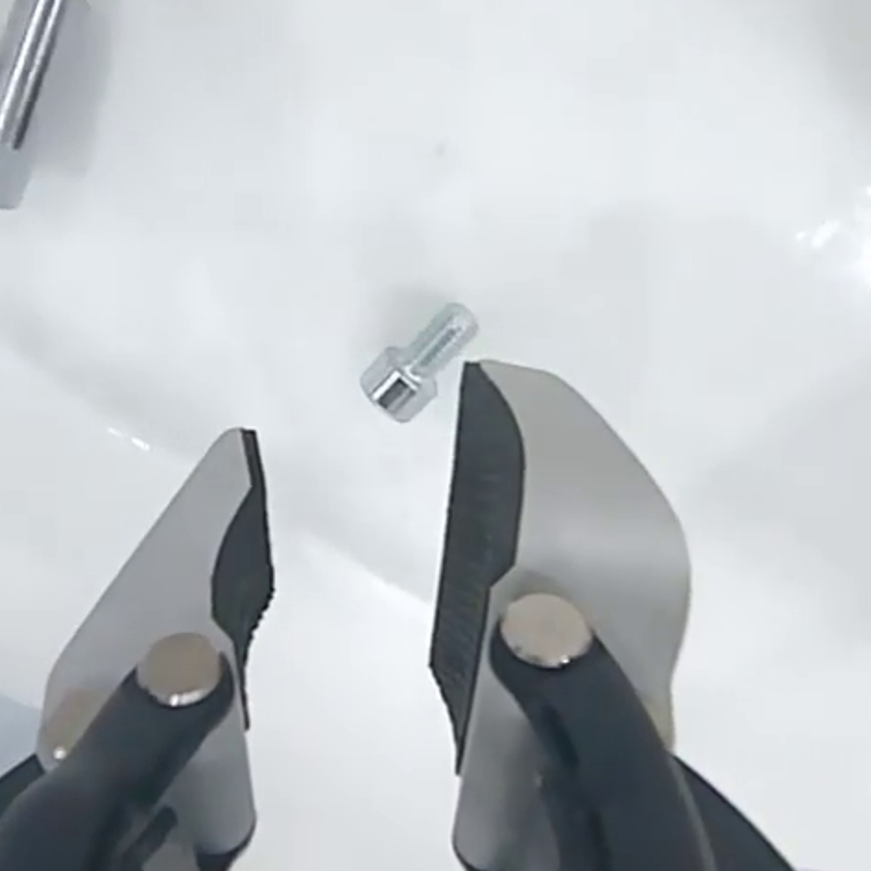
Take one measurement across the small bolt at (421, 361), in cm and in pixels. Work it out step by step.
Actual size ≈ 2.5 cm
Opposite edges: (377, 406), (471, 312)
Apparent size = √((471 - 377)² + (406 - 312)²) = 133 px
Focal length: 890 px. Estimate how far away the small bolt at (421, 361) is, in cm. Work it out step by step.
Depth = focal length × actual size / apparent size = 890 × 2.5 / 133 = 16.7 cm
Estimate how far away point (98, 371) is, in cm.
18.3
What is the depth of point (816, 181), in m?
0.14
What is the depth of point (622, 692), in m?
0.08
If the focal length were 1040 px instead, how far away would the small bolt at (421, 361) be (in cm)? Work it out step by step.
Depth = focal length × actual size / apparent size = 1040 × 2.5 / 133 = 19.5 cm
